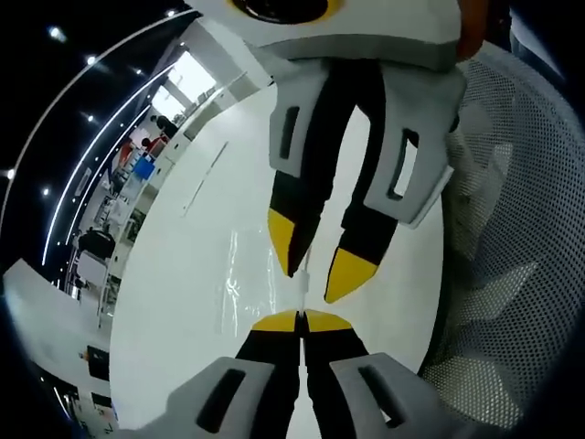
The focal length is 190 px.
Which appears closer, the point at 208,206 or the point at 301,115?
the point at 301,115

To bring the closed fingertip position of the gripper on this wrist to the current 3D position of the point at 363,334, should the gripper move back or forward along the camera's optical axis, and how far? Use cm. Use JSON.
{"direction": "forward", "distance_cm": 3.2}

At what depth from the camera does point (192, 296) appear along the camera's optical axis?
306 mm

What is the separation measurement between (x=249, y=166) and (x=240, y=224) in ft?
0.520

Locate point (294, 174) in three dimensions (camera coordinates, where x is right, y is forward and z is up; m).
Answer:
(-0.001, 0.098, 0.024)

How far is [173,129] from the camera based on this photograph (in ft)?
10.375

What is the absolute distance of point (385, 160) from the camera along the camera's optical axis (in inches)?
2.73

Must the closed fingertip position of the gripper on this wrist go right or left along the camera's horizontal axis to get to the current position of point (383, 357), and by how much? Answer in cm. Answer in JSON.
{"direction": "right", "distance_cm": 3.5}

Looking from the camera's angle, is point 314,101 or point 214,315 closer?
point 314,101

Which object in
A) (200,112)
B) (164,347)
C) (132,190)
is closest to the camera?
(164,347)

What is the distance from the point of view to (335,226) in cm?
23.5

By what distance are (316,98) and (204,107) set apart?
118.95 inches

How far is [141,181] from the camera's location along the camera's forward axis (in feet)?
5.474

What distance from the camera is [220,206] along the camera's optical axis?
401mm

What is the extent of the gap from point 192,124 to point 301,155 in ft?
9.396

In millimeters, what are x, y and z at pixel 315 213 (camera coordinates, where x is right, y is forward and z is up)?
(11, 113, 4)

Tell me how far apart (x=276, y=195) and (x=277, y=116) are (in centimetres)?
4.4

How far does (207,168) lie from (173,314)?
0.452 metres

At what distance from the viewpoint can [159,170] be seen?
1715 mm

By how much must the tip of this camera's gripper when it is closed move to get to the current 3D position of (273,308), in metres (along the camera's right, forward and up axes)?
(-0.026, 0.094, -0.057)

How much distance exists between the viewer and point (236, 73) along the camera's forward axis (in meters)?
2.953

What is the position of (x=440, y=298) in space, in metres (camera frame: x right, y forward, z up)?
(0.134, 0.134, -0.073)

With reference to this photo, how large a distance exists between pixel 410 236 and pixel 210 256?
325 mm

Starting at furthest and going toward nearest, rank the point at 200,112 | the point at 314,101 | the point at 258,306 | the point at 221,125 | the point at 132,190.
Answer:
the point at 200,112 > the point at 132,190 > the point at 221,125 > the point at 258,306 > the point at 314,101

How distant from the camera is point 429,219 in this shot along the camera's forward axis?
17.6 centimetres

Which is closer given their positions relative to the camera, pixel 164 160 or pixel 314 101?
pixel 314 101

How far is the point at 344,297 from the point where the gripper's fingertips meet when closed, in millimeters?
86
